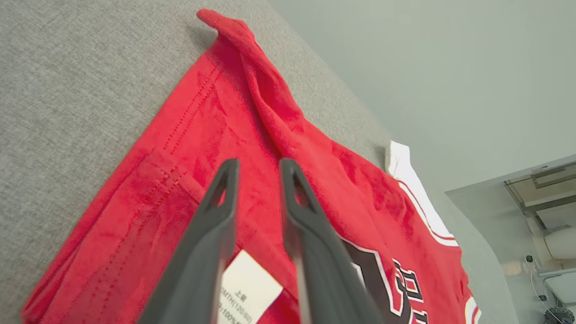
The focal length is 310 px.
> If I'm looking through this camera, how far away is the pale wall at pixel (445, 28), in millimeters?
The camera is 590 millimeters from the pale wall at pixel (445, 28).
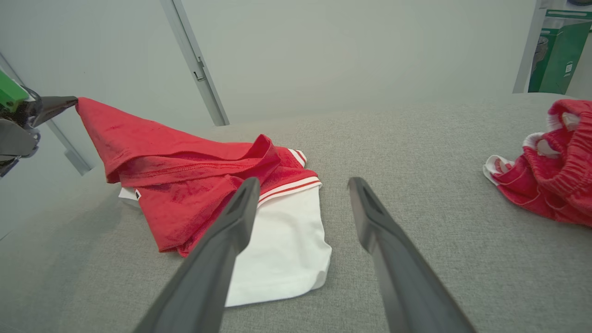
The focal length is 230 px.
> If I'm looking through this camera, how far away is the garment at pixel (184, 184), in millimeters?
The camera is 255 millimeters from the garment at pixel (184, 184).
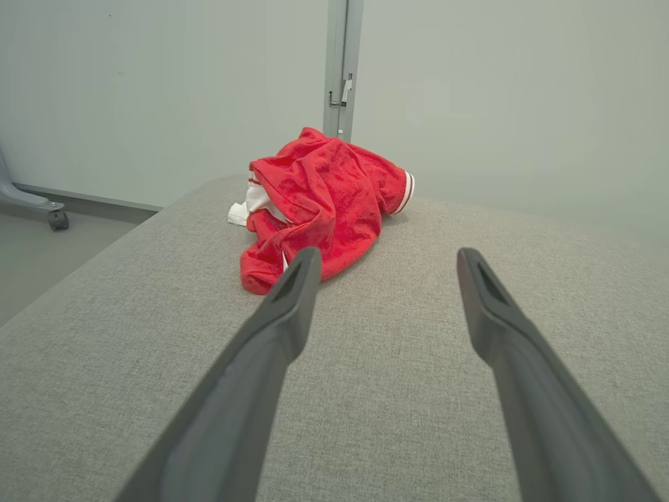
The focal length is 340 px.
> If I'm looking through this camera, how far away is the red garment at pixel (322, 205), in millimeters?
The camera is 315 millimeters from the red garment at pixel (322, 205).
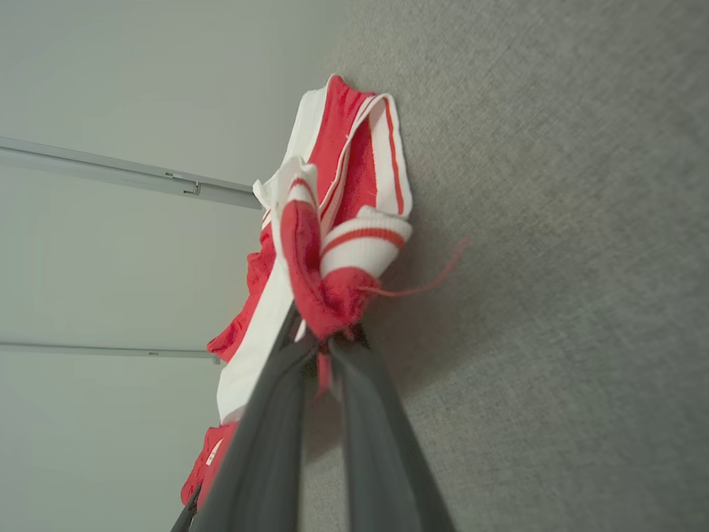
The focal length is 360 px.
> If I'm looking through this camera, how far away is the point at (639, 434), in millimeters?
The camera is 94 millimeters from the point at (639, 434).
